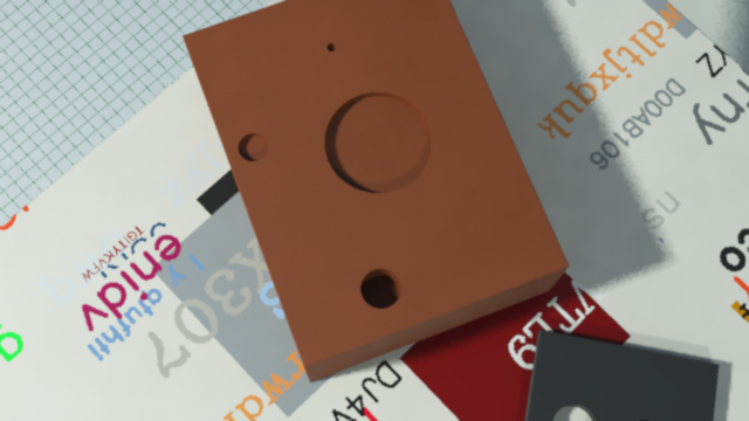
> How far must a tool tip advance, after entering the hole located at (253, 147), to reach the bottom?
0.4cm
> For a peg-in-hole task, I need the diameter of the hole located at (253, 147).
1.5cm
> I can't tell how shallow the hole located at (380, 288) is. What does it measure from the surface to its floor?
1.7cm
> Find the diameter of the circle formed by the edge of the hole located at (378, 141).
5.5cm
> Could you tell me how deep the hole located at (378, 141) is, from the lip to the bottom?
0.6cm
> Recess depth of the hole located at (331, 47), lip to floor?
0.3cm
